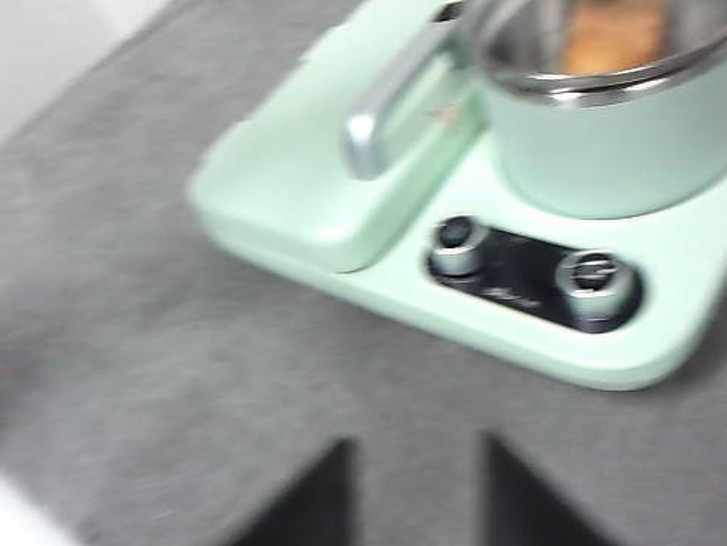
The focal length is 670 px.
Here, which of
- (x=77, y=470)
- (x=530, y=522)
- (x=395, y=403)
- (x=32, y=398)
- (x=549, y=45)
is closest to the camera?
(x=530, y=522)

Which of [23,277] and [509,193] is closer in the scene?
[509,193]

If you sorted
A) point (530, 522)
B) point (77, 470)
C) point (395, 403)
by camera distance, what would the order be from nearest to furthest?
point (530, 522), point (395, 403), point (77, 470)

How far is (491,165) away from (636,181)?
0.109 metres

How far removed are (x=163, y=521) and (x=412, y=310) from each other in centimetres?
20.2

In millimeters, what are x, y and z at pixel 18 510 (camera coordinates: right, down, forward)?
(-233, 162, 473)

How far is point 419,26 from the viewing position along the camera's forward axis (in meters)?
0.519

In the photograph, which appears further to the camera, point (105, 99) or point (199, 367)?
point (105, 99)

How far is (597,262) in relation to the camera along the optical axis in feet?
1.110

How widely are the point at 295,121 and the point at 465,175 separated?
0.449 ft

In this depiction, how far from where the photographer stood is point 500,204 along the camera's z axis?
416mm

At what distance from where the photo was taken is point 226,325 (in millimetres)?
517

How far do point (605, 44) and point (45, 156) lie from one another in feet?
2.168

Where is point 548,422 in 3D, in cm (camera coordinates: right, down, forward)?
(10.4, 8.4, 37.1)

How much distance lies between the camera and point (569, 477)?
0.347 metres

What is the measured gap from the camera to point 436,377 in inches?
16.43

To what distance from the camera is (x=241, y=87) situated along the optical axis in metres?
0.746

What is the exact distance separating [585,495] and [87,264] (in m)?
0.485

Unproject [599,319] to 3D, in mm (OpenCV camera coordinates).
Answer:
(120, 24, 335)

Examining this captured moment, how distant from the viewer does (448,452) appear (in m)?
0.382

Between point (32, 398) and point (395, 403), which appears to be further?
point (32, 398)

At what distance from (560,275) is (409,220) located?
0.365ft

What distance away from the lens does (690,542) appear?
0.306 meters
